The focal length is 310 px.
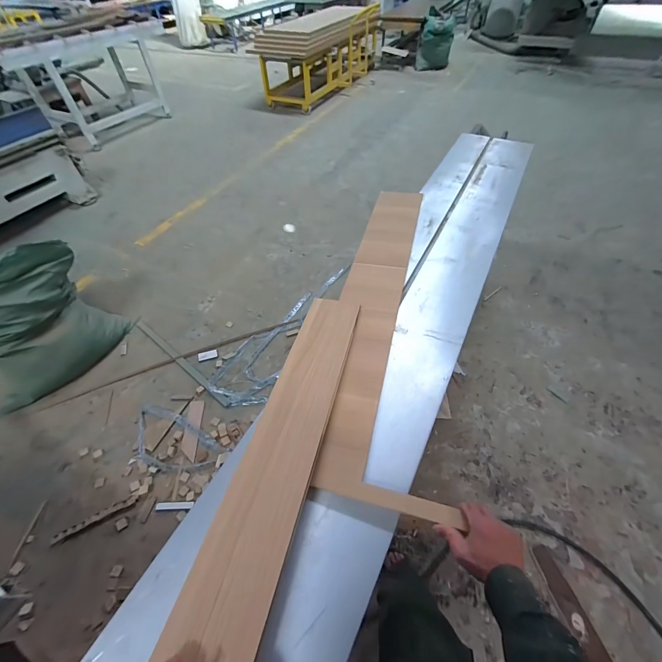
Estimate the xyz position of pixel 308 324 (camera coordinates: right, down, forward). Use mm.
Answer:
(-61, -17, 864)

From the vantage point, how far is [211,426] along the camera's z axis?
167.2 cm

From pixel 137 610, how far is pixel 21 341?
176.4 cm

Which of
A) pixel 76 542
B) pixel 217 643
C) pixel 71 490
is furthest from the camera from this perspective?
pixel 71 490

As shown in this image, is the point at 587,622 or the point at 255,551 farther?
the point at 587,622

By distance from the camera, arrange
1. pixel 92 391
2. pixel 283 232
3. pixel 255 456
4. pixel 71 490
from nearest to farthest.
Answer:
pixel 255 456, pixel 71 490, pixel 92 391, pixel 283 232

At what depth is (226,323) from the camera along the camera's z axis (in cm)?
211.9

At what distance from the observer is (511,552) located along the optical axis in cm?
51.8

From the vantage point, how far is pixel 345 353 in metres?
0.798

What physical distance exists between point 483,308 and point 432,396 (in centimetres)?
166.5

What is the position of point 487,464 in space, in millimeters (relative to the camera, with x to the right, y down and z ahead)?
(759, 646, 1507)

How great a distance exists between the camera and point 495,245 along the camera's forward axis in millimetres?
1176

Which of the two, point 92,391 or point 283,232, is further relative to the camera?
point 283,232

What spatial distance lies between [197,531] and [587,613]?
59.41 inches

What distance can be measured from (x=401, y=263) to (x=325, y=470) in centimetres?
73.9

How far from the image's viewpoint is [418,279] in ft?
3.449

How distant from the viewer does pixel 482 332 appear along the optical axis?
2.134 m

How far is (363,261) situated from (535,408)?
4.431ft

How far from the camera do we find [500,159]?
1689 millimetres

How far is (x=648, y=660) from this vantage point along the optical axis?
1.087 m

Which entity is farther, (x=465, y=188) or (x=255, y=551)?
(x=465, y=188)

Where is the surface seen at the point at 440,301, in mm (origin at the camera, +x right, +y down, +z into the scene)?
(343, -91, 974)

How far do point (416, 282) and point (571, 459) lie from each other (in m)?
1.326
